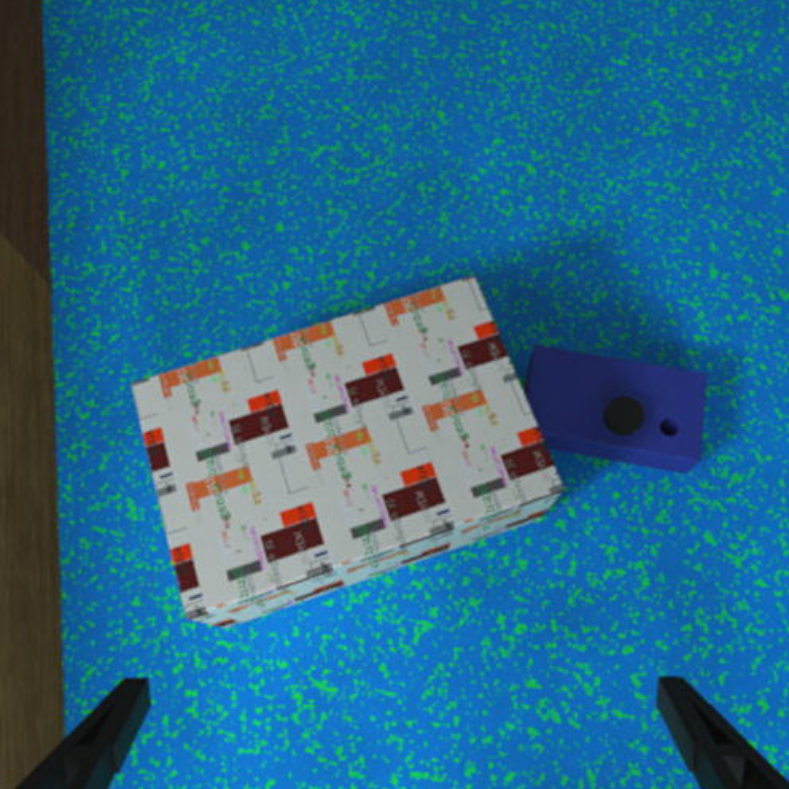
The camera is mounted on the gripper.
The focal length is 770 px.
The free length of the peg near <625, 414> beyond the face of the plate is 7 millimeters.
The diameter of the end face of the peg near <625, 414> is 20 millimeters.
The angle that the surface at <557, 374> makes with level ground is 0°.
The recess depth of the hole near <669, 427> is 19 millimeters.
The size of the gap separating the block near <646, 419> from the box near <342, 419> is 4 millimeters.
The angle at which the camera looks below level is 70°.
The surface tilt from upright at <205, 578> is 90°.
